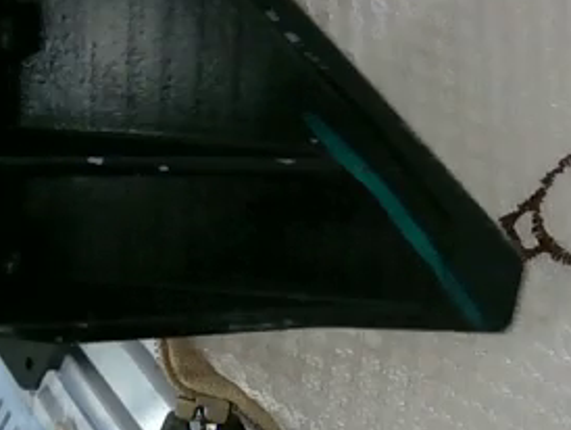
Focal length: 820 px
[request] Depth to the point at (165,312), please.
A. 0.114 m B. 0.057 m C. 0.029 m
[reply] A.
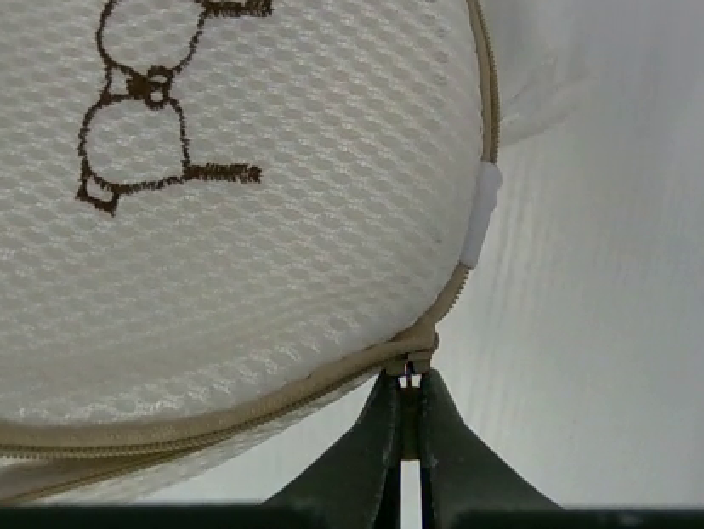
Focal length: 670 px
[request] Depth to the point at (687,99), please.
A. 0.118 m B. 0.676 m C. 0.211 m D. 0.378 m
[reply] C.
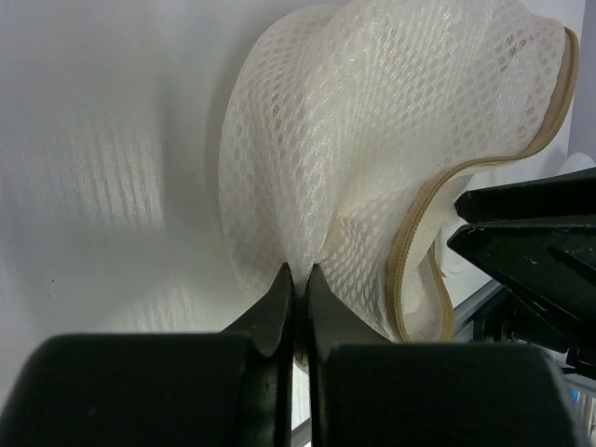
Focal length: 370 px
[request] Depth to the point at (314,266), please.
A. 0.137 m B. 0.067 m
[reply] A.
